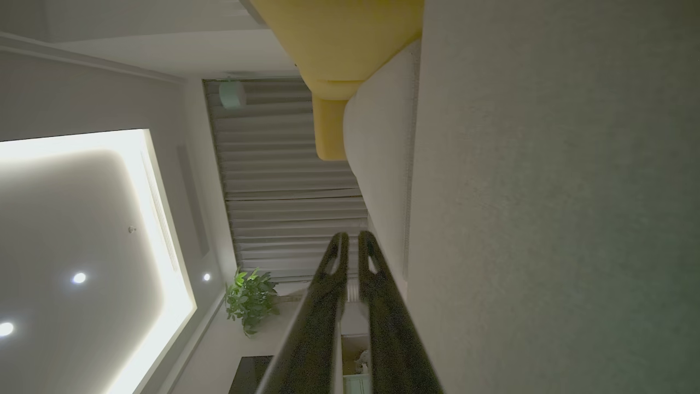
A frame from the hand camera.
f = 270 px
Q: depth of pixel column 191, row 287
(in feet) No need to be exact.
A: 10 ft
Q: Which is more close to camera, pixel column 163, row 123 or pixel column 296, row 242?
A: Pixel column 163, row 123
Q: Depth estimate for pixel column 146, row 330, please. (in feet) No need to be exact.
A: 8 ft
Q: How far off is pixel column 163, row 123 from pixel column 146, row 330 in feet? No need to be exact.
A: 7 ft
